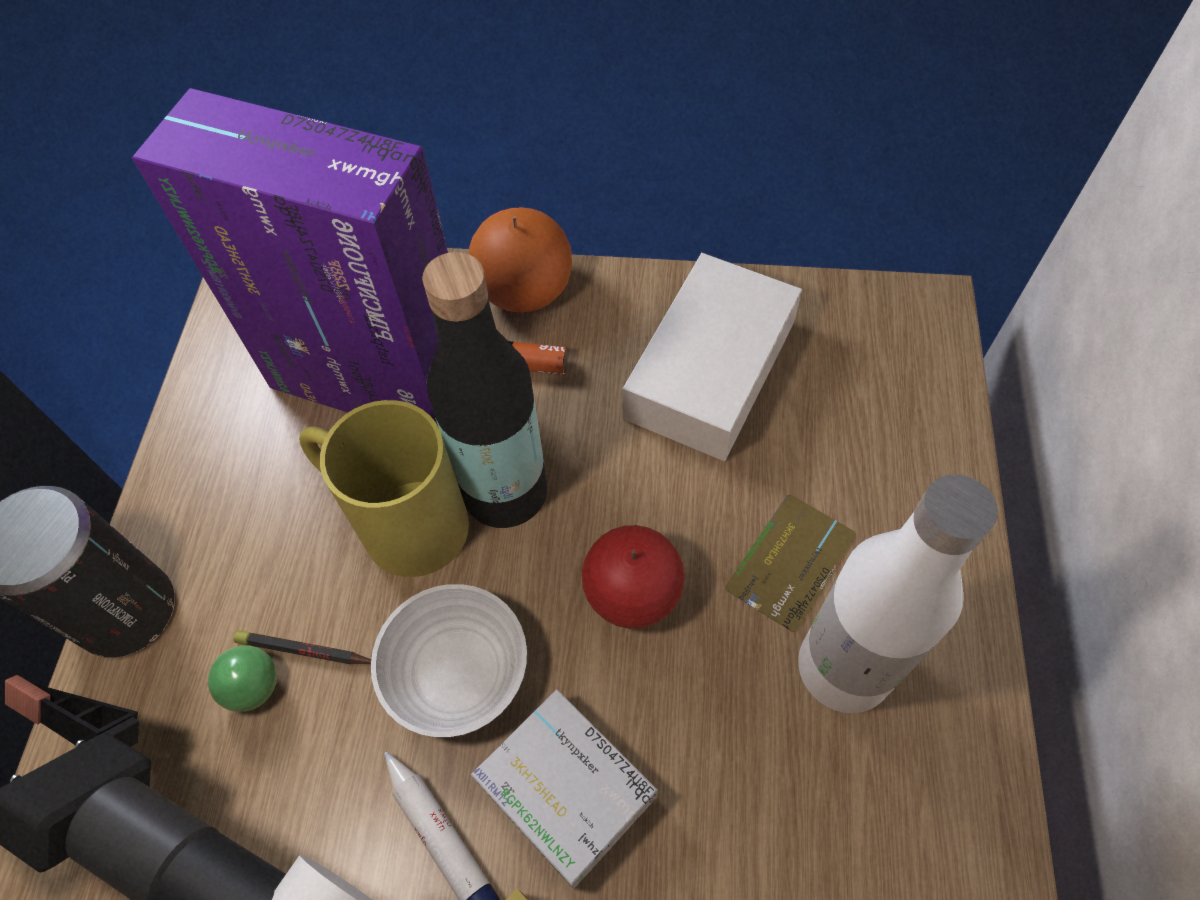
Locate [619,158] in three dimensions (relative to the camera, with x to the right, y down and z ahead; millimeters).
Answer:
(35, -528, 1692)

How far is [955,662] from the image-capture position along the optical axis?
592 millimetres

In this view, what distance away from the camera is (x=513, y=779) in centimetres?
53.5

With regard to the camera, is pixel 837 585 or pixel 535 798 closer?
pixel 837 585

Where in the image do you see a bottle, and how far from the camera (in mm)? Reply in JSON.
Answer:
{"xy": [895, 598], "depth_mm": 441}

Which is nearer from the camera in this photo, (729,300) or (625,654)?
(625,654)

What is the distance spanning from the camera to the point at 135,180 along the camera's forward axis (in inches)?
66.55

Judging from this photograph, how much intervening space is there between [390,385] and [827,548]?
0.315 m

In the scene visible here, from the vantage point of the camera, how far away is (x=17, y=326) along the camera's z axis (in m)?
1.533

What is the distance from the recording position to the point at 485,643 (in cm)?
60.0

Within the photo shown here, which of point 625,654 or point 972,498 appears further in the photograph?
point 625,654

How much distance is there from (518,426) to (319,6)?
1.731 m

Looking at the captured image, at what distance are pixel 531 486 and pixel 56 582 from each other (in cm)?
27.6

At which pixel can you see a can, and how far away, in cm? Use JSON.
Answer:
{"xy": [80, 574], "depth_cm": 51.8}

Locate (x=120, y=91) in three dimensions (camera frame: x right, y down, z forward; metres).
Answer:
(-0.929, -0.695, 1.809)

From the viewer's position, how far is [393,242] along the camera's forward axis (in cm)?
50.6

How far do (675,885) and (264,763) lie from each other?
0.844 feet

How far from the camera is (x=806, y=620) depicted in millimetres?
607

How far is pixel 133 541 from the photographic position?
0.645 meters
